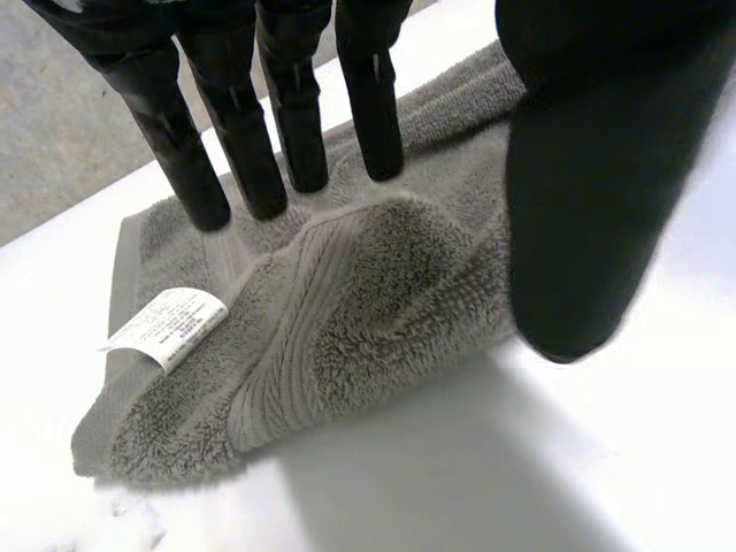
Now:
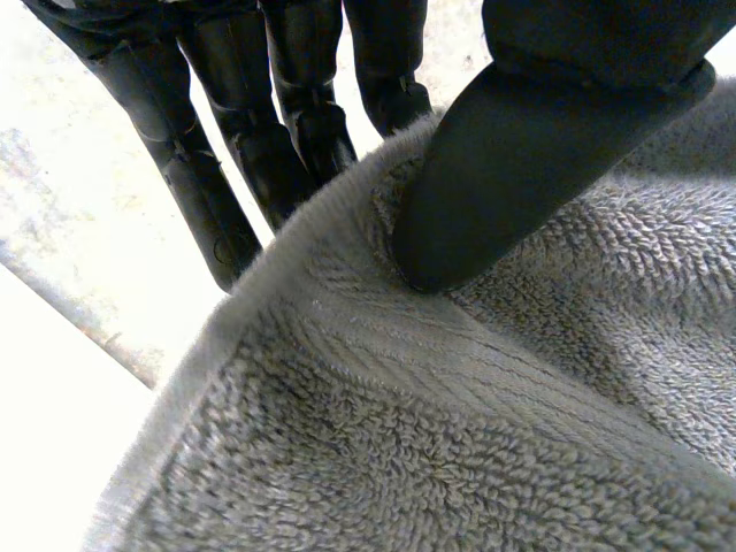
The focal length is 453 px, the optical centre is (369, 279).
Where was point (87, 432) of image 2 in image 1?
out of view
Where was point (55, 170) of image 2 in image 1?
out of view
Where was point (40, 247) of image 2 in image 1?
out of view
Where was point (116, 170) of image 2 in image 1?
out of view
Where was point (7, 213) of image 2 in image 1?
out of view
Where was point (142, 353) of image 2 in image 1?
out of view
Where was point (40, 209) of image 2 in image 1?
out of view
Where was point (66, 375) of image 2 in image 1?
out of view
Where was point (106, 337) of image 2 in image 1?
out of view
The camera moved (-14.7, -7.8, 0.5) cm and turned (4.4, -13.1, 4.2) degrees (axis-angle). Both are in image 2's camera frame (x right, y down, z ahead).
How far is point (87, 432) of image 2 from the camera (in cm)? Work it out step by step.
In image 1: out of view, so can't triangulate
Estimated depth ≈ 50.1 cm
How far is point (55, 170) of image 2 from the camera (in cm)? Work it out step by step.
In image 1: out of view, so can't triangulate
Estimated depth ≈ 55.1 cm
